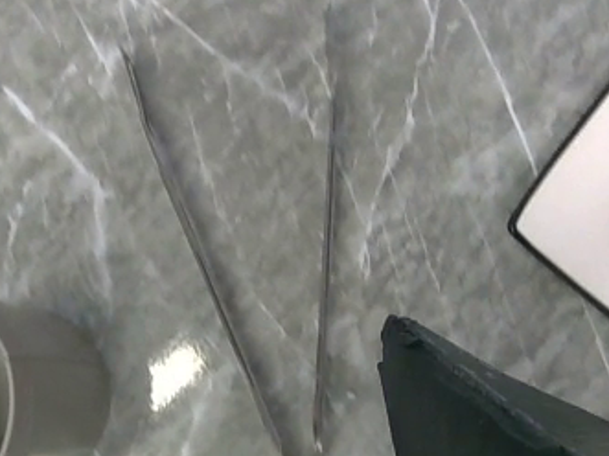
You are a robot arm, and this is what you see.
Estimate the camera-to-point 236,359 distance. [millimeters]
412 millimetres
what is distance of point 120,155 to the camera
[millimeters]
433 millimetres
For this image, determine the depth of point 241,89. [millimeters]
445 millimetres
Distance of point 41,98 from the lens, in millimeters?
439 millimetres
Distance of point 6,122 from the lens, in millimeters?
434 millimetres
